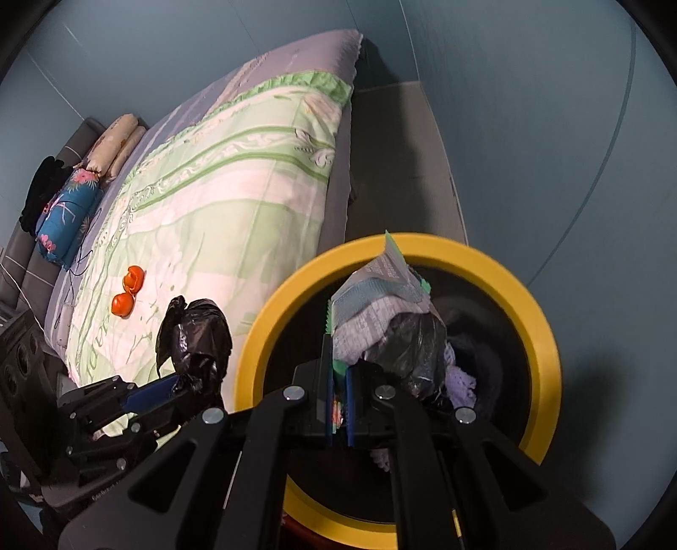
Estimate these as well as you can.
- farther item, the green floral cover at [237, 195] vs point [307, 431]: the green floral cover at [237, 195]
- farther item, point [320, 83] vs point [445, 208]: point [445, 208]
- farther item, point [140, 270] vs point [184, 312]: point [140, 270]
- farther item, point [520, 184] vs point [239, 142]: point [239, 142]
- the green floral cover at [237, 195] to point [307, 431] straight line: 37.3 centimetres
- Euclidean distance point [239, 142] to point [140, 270]: 32.4 centimetres
